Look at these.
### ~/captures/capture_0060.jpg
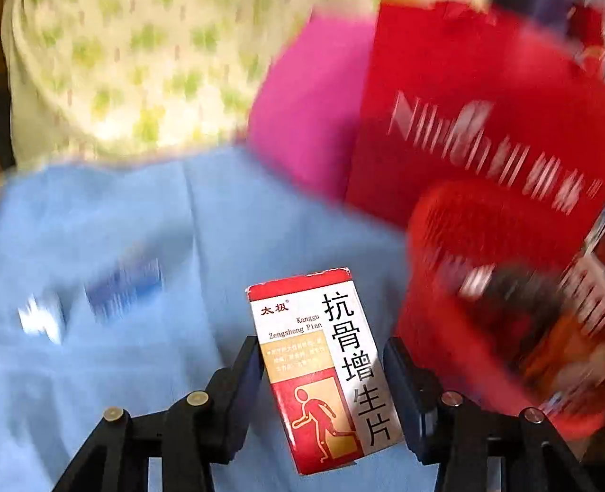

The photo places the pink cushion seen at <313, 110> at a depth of 425 mm.
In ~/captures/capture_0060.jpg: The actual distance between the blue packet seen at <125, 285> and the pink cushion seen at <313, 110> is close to 363 mm.
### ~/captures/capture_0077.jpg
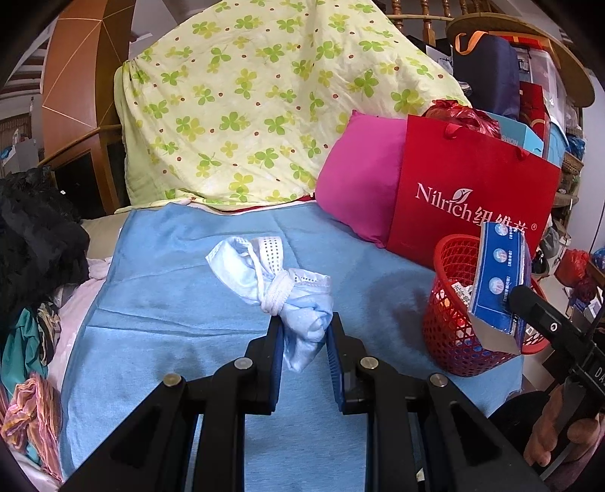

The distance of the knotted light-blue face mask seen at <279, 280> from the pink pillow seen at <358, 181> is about 515 mm.
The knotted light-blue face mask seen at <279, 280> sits 110 mm from the camera.
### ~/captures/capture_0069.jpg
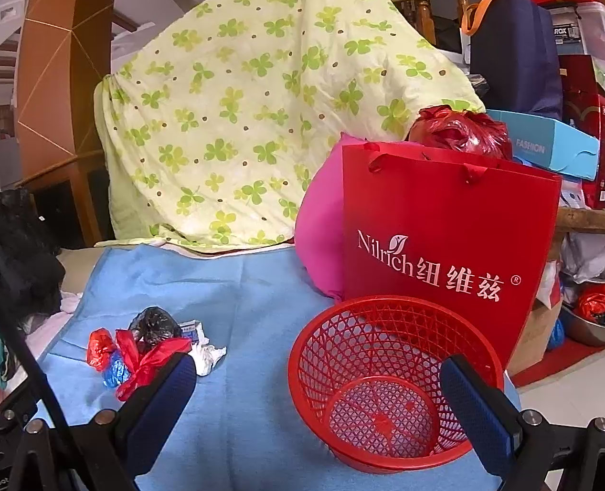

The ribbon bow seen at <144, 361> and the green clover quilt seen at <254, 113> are 974 mm apart.
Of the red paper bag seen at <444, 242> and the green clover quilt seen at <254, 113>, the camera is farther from the green clover quilt.
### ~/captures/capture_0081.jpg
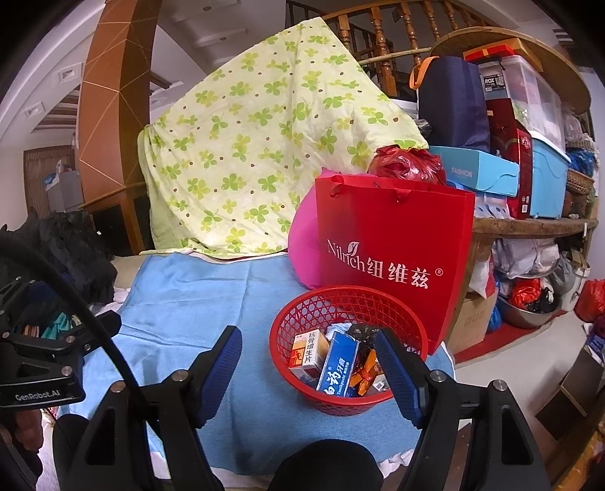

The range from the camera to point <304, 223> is 699 mm.
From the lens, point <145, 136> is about 945 mm away.
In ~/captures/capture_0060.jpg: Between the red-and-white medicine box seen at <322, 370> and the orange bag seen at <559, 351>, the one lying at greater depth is the orange bag.
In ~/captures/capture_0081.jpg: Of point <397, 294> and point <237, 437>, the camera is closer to point <237, 437>.
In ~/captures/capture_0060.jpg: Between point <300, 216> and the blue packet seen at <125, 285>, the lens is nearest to the blue packet seen at <125, 285>.
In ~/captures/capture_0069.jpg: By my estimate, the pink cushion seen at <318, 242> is 644 mm from the camera.
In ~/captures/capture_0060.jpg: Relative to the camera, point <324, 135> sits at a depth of 425 mm.
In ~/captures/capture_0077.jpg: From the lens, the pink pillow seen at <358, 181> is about 556 mm away.
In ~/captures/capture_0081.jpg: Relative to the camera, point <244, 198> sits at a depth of 1134 mm.
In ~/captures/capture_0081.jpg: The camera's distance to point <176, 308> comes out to 648 mm.
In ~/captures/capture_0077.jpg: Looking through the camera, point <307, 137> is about 902 mm away.
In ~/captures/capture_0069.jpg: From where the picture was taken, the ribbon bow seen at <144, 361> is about 379 mm away.
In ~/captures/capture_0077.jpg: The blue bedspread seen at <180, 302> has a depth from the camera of 413 mm.
